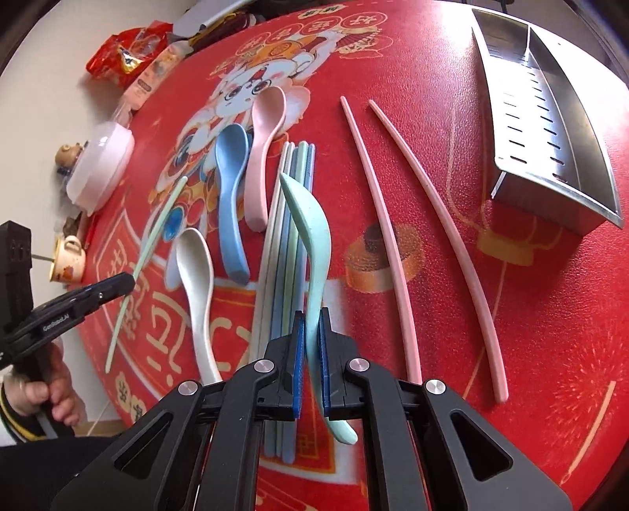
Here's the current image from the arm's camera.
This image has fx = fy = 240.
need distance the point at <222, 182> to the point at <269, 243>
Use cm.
7.2 cm.

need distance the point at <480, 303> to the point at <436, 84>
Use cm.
17.9 cm.

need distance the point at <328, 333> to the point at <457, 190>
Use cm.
11.2 cm.

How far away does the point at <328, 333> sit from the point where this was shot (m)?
0.095 m.

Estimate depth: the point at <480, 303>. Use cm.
10.0 cm.

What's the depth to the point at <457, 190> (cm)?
12.3 cm.

